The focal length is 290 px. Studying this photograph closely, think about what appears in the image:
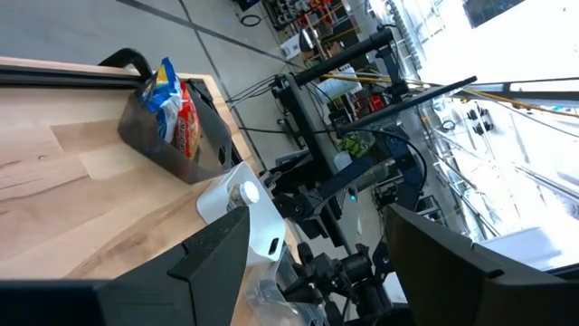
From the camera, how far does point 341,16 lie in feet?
16.480

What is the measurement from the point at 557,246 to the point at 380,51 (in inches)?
138.64

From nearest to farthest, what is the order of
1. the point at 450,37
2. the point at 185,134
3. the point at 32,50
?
the point at 185,134
the point at 32,50
the point at 450,37

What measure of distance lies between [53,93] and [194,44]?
258.4cm

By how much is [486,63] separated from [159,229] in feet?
13.684

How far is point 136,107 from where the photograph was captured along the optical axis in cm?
48.8

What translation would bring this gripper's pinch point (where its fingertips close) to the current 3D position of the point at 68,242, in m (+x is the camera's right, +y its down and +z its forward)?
(-0.271, 0.070, 0.228)

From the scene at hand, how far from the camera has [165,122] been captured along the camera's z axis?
46.3 cm

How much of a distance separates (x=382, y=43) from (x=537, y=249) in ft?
11.418

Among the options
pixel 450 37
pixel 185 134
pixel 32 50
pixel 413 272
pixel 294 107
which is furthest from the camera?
pixel 450 37

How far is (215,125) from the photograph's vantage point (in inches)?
25.27

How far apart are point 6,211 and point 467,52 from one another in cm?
457.8

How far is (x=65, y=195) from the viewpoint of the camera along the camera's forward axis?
0.356 m

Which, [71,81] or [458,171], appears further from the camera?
[458,171]

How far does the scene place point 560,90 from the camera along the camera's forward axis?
2.002 meters

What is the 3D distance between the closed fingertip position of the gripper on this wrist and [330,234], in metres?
1.132

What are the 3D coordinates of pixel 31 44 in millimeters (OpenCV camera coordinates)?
(-1148, -532, 1278)

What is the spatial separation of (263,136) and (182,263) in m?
3.270

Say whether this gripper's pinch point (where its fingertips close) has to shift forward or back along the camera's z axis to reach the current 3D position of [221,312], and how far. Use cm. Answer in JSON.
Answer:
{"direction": "back", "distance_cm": 3.3}

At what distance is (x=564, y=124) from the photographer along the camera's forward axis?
10.624 feet

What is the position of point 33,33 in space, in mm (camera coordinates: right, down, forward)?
(-1168, -598, 1310)

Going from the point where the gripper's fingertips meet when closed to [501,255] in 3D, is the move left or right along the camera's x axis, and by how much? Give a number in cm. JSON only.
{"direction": "right", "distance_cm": 3.7}

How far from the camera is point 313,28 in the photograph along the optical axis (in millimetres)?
5277

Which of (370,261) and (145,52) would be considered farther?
(145,52)

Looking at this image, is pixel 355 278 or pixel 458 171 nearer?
pixel 355 278

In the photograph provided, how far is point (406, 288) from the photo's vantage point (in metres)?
0.089

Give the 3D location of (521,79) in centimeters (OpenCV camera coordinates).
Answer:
(203.7, -76.8, 257.3)
